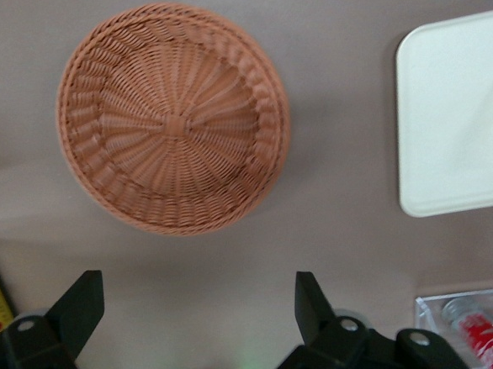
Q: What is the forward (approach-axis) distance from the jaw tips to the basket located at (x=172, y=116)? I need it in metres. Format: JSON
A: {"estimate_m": 0.297}
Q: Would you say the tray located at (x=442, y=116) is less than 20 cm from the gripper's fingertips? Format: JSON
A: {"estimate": false}
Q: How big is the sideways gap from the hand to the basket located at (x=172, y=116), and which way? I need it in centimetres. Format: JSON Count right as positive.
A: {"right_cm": -5.8}
